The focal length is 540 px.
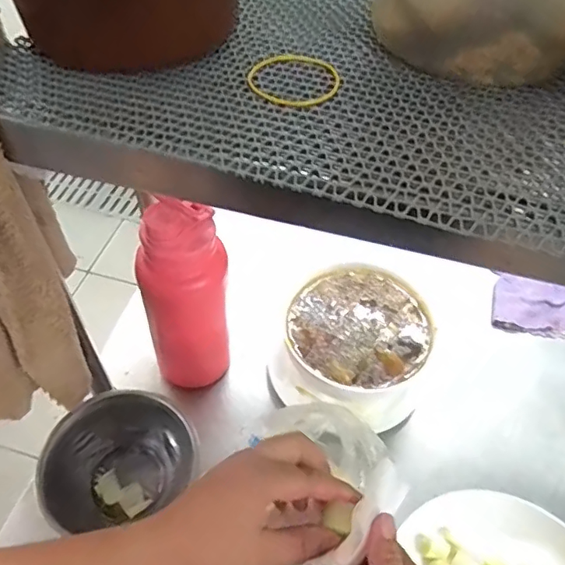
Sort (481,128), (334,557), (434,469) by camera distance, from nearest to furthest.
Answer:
(481,128) < (334,557) < (434,469)

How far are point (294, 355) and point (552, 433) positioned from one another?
12.84 inches

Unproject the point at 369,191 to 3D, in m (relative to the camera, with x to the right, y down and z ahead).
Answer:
(0.039, -0.041, 0.243)

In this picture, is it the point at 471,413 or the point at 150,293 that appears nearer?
the point at 150,293

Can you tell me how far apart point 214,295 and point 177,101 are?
0.282 m

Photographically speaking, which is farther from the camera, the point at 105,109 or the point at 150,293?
the point at 150,293

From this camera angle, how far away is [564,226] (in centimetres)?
23.2

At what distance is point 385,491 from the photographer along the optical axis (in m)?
0.370

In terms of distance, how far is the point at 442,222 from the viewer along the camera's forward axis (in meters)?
0.236

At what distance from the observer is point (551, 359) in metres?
0.713

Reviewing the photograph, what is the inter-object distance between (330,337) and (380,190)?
0.387 metres

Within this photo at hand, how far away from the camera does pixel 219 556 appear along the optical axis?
344mm

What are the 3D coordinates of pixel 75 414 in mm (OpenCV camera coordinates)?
(-217, 138, 568)

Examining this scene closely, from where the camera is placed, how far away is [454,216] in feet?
0.776

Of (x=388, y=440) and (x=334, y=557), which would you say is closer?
(x=334, y=557)

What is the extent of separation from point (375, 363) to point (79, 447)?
0.331m

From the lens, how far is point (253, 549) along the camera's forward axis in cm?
35.0

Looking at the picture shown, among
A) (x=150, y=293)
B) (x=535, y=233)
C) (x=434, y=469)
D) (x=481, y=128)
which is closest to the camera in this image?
(x=535, y=233)

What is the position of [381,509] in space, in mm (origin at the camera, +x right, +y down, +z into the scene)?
(66, 151, 361)

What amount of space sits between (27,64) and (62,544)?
0.292 m

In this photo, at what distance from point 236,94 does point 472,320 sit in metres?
0.544

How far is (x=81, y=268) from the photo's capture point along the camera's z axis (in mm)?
1997

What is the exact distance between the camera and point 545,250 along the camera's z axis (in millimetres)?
228
